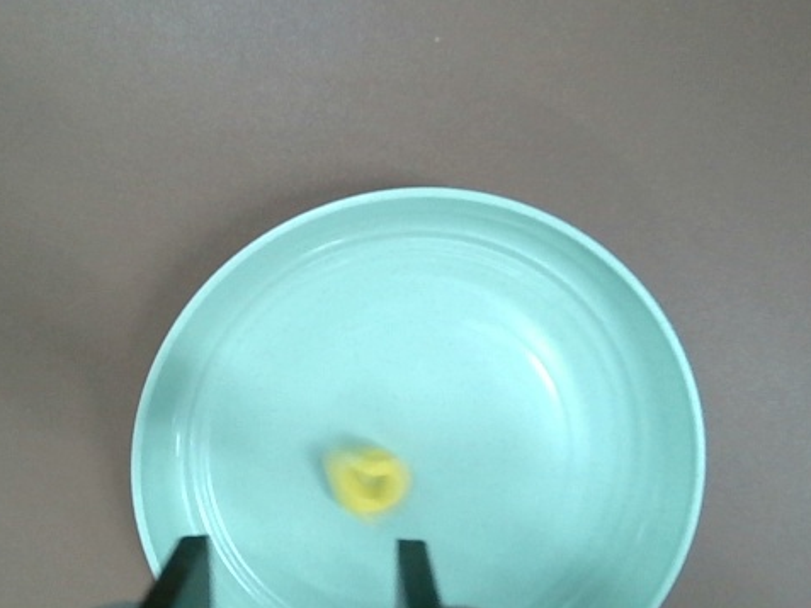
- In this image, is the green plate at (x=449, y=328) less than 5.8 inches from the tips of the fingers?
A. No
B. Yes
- B. Yes
